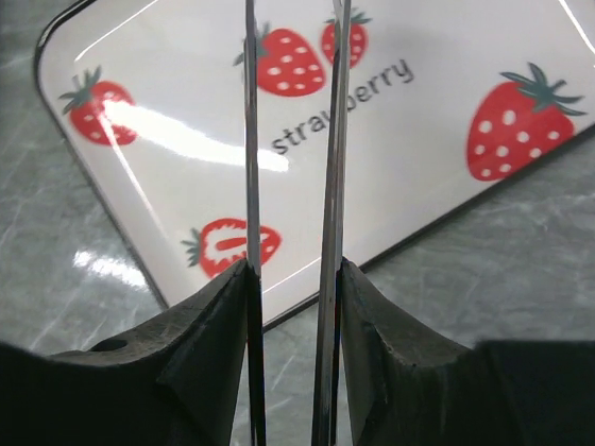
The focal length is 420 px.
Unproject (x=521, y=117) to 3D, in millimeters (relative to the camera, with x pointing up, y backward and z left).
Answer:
(71, -273, -149)

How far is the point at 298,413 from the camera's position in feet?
0.98

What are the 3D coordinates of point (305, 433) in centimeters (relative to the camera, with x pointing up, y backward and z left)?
(-15.0, -29.7, -0.6)

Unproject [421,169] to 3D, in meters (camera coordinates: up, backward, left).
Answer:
(0.036, -0.281, -0.084)

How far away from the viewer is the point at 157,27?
0.30 metres

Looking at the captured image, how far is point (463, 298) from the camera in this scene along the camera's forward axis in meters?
0.28

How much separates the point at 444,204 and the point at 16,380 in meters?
0.27

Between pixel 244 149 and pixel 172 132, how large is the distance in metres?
0.06

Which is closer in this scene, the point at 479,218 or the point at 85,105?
the point at 479,218

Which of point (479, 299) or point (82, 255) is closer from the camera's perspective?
point (479, 299)

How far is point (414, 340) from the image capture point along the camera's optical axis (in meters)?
0.08

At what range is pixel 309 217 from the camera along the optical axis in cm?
29.1

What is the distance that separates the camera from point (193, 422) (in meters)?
0.08

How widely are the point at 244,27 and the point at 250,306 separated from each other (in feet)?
0.74

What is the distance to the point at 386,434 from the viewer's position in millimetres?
66

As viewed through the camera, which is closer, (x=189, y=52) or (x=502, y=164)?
(x=502, y=164)

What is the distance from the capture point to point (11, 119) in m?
0.32

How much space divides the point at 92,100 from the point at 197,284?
0.16 meters

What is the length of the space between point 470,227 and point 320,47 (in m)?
0.16

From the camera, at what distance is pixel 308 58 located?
11.43 inches

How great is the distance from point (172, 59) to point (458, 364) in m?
0.31
